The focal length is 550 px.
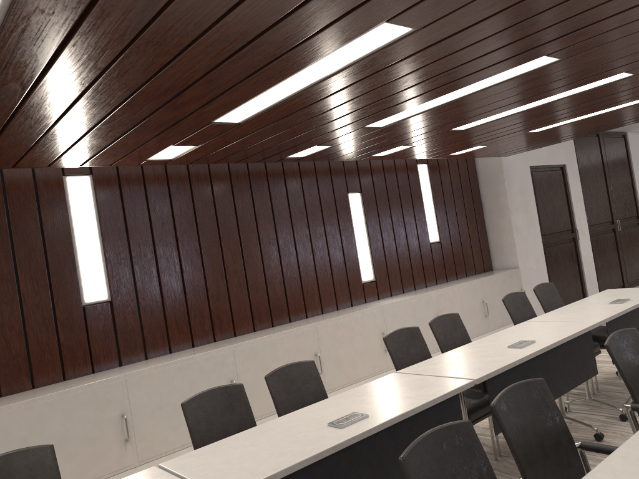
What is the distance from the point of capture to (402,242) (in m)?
6.91

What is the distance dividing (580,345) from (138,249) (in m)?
3.53

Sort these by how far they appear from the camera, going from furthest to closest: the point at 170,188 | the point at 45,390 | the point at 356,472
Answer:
1. the point at 170,188
2. the point at 45,390
3. the point at 356,472

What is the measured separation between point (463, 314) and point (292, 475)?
16.6ft

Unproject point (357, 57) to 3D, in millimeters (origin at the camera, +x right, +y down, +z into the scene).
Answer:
(182, -879, 2669)

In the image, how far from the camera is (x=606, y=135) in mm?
10274

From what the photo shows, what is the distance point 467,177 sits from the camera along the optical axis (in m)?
7.94

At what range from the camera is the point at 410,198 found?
7.10 meters

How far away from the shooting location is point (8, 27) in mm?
1813

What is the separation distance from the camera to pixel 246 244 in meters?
5.46

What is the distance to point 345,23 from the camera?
2210 mm

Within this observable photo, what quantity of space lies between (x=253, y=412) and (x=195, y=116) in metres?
2.75

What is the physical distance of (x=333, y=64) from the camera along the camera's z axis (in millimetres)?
2714

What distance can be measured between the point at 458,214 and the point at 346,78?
5.11m

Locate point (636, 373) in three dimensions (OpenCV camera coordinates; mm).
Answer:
(1570, 662, 2743)

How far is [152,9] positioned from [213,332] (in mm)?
3711

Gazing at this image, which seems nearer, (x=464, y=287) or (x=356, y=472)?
(x=356, y=472)

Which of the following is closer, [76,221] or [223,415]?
[223,415]

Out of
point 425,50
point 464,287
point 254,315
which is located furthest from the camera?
point 464,287

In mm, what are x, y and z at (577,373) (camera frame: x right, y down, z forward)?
(1698, 879, 3642)

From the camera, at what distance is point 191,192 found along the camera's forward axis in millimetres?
5170

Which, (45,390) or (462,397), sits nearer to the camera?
(462,397)

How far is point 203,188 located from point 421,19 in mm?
3340
